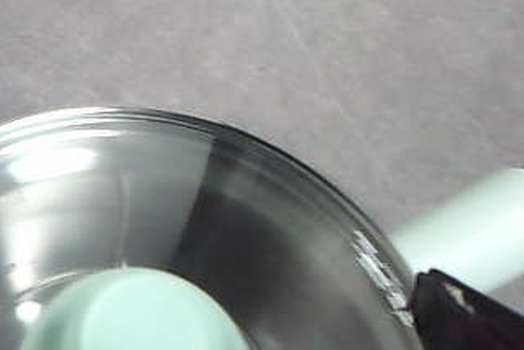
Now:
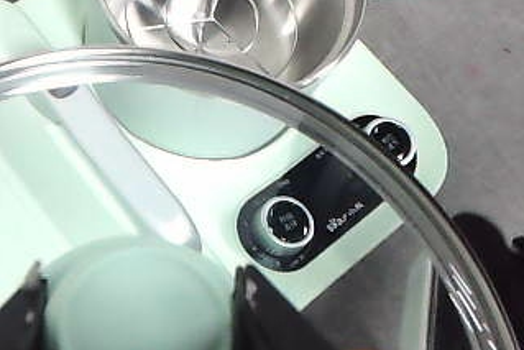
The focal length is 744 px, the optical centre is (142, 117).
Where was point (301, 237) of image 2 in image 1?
out of view
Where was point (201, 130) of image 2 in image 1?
out of view
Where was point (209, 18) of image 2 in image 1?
out of view
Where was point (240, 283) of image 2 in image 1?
on the gripper
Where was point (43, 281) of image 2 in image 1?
on the gripper
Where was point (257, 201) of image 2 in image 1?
out of view
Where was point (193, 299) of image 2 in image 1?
moved
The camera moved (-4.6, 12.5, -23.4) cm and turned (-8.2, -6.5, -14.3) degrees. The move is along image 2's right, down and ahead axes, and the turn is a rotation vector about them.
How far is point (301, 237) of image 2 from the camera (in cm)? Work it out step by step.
Match in image 1: out of view, so can't triangulate
Estimated depth ≈ 42.7 cm
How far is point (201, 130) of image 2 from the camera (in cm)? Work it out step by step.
Match in image 1: out of view, so can't triangulate
Estimated depth ≈ 41.7 cm
